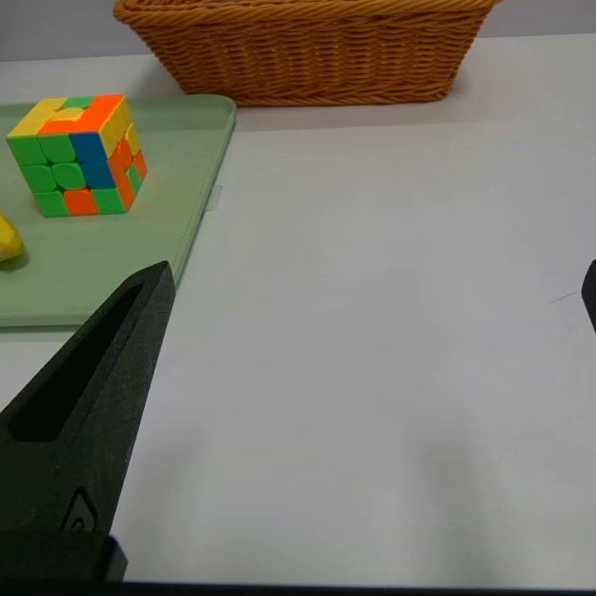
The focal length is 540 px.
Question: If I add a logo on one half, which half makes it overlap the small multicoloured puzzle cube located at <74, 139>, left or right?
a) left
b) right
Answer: a

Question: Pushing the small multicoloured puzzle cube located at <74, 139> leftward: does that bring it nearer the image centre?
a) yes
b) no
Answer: b

